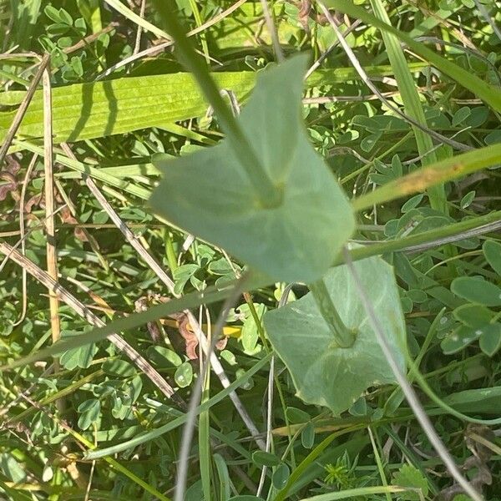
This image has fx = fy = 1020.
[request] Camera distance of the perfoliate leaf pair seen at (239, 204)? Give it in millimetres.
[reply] ~190 millimetres.
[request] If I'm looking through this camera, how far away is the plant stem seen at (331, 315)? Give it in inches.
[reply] ~9 inches.
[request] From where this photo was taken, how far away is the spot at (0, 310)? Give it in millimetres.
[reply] ~305 millimetres.
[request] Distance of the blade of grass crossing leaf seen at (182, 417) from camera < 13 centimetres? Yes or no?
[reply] No.
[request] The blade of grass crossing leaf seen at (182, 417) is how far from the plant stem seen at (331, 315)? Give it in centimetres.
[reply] ~5 centimetres.
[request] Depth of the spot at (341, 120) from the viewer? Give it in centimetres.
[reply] ~29 centimetres.
